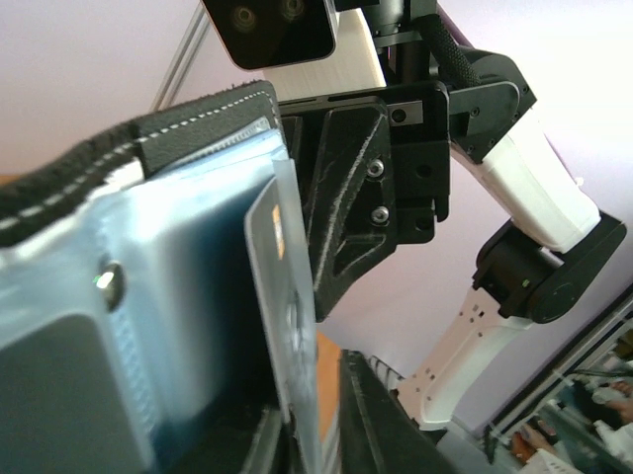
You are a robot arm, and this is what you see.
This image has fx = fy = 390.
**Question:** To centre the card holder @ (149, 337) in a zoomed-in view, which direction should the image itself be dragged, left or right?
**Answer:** Right.

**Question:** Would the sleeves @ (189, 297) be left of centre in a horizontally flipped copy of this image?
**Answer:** No.

